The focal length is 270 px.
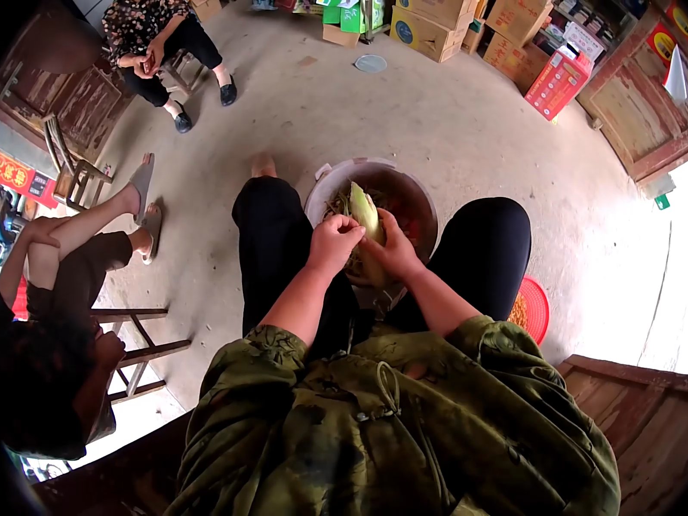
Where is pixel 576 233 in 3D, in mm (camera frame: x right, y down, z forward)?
(1140, -110, 927)

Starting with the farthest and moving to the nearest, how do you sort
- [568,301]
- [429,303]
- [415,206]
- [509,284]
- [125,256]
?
[568,301], [125,256], [415,206], [509,284], [429,303]

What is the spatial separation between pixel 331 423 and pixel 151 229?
1.146 meters

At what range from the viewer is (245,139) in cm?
101.9

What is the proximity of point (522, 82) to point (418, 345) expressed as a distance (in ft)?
5.156

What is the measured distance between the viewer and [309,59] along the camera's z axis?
1098mm

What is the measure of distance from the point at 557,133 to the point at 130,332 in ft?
8.153

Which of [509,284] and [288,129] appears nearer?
[509,284]

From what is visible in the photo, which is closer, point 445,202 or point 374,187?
point 374,187

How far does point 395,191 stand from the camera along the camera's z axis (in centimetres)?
71.9

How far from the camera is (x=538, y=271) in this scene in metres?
0.894

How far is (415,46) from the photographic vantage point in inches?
41.45

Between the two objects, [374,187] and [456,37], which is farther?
[456,37]

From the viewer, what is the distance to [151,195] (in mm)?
1007

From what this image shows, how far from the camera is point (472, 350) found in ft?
1.038

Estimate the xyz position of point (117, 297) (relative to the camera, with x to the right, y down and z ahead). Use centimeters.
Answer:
(-114.5, 20.6, 95.5)

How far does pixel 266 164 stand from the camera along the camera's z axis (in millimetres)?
890

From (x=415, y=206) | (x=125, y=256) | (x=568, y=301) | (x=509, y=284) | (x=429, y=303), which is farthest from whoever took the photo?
(x=568, y=301)

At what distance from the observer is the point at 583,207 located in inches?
37.47

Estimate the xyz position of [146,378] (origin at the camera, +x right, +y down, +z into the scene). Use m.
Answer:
(-0.884, 0.536, 0.841)

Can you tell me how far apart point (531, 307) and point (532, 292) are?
61mm

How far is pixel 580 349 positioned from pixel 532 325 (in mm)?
454

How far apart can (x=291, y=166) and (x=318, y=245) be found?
642mm
